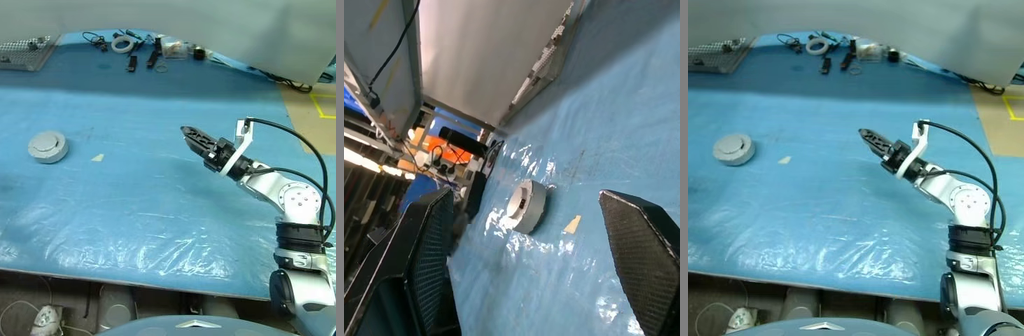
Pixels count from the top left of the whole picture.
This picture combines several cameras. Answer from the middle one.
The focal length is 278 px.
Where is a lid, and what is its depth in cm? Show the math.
Location: (528, 204)
Endpoints: (517, 231), (535, 181)
Apparent span = √((535 − 517)² + (231 − 181)²) = 53 px
True span ≈ 8.2 cm
Depth = focal length × true span ÷ apparent span = 278 × 8.2 ÷ 53 = 43.0 cm
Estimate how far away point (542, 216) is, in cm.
42.9
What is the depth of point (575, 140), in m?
0.43
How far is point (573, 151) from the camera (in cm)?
42.3
